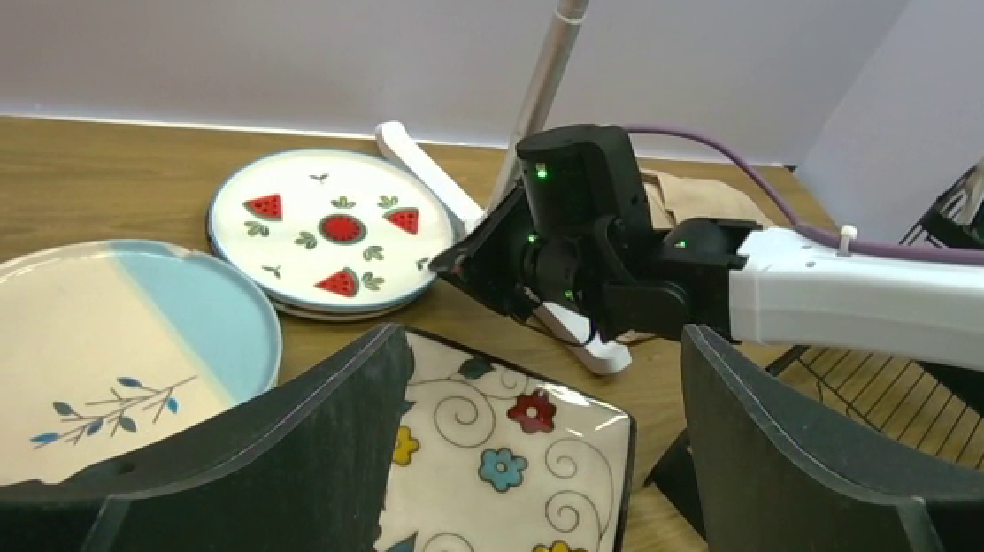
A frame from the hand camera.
Q: With respect to the round plate located at (131, 338), does the floral plate located at (498, 547) appear down or up in the frame?
A: down
Q: If you use the floral plate located at (498, 547) as a reference, is the round plate located at (131, 338) on the left or the right in the photo?
A: left
Q: Would the gripper fingertips undershoot the round plate located at (131, 338) given a forward move of 40 centimeters? Answer yes or no.
A: No.
